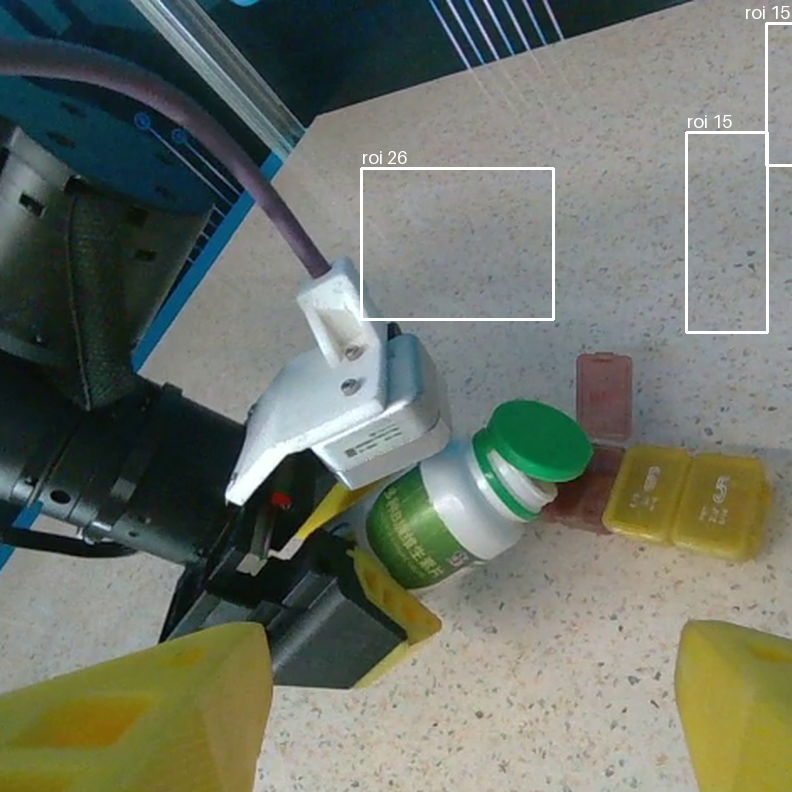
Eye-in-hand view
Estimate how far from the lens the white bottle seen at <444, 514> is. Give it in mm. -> 240
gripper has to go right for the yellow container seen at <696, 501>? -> yes
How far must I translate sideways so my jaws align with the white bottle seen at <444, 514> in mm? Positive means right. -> -9
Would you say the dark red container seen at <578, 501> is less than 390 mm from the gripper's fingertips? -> yes
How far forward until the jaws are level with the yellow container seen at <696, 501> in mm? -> 148
